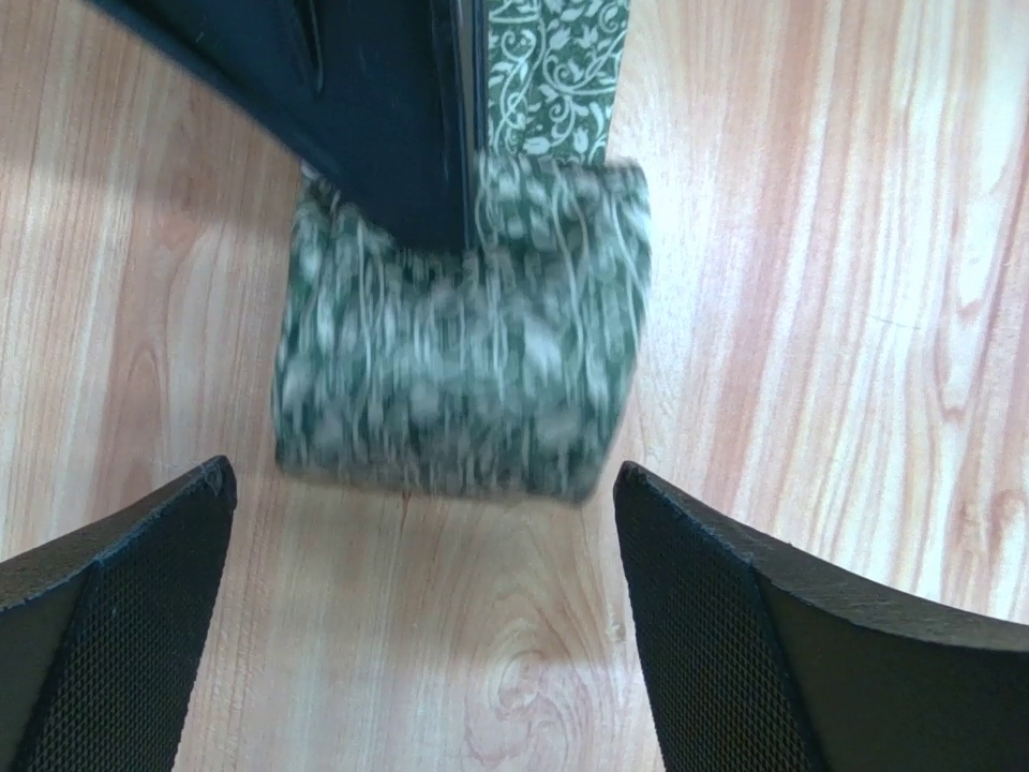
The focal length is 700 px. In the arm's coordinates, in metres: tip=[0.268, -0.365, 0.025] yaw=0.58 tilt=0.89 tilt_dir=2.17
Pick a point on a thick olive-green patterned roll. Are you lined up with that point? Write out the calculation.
Thick olive-green patterned roll: at (463, 361)
Spot straight below the gripper: (423, 481)
Gap right in the picture ≈ 0.007 m
Gap up in the picture ≈ 0.024 m
Picture right, in the arm's axes = (cos(yaw), sin(yaw)) = (cos(0.58), sin(0.58)) = (0.836, 0.548)
Picture up, in the arm's axes = (-sin(yaw), cos(yaw)) = (-0.548, 0.836)
Move = gap right × picture right + gap up × picture up = 0.007 × (0.836, 0.548) + 0.024 × (-0.548, 0.836) = (-0.007, 0.024) m
Target = tip + move = (0.268, -0.365) + (-0.007, 0.024) = (0.261, -0.341) m
Length of the move = √((-0.007)² + 0.024²) = 0.025 m
Lined up (within 0.02 m)? 0.025 ≥ 0.02, so no
